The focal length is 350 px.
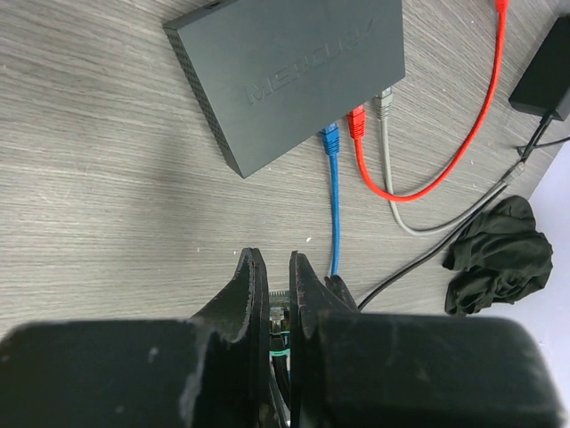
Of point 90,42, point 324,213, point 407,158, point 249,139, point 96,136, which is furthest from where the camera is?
point 407,158

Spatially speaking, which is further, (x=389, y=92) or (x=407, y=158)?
(x=407, y=158)

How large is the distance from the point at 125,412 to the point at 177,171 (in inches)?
8.71

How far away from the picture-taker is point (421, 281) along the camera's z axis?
543 mm

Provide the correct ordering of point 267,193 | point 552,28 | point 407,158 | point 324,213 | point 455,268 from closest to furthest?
1. point 267,193
2. point 324,213
3. point 407,158
4. point 552,28
5. point 455,268

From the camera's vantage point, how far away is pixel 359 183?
0.349 meters

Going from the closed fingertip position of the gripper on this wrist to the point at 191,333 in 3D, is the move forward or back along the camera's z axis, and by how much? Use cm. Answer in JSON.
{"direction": "back", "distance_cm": 11.6}

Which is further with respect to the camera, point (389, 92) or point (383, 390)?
point (389, 92)

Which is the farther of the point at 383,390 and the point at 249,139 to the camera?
the point at 249,139

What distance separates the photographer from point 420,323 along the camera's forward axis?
3.4 centimetres

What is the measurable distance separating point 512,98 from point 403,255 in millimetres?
238

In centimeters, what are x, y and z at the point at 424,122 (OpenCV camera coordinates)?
(14.4, -9.7, 36.2)

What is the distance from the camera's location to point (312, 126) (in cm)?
25.1

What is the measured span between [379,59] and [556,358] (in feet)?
2.241

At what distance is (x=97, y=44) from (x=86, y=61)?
0.41 inches

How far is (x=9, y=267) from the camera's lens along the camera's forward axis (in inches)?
8.08

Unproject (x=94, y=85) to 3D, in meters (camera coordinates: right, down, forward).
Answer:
(-0.103, -0.070, 0.187)

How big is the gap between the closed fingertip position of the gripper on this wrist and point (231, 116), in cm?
10.5

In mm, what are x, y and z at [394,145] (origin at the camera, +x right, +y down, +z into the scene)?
(109, -71, 352)

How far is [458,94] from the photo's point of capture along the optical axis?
0.372 meters

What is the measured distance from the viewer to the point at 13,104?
0.172 m

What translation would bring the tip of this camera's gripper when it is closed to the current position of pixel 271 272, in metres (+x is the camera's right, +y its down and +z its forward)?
(-0.011, 0.036, 0.187)

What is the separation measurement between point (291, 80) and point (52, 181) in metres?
0.155

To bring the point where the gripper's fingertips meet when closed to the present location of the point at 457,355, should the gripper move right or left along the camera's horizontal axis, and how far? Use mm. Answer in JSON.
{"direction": "right", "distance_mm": 19}

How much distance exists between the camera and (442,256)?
543 millimetres

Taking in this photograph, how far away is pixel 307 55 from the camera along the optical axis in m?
0.222

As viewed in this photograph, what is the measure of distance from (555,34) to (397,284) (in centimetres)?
36.2
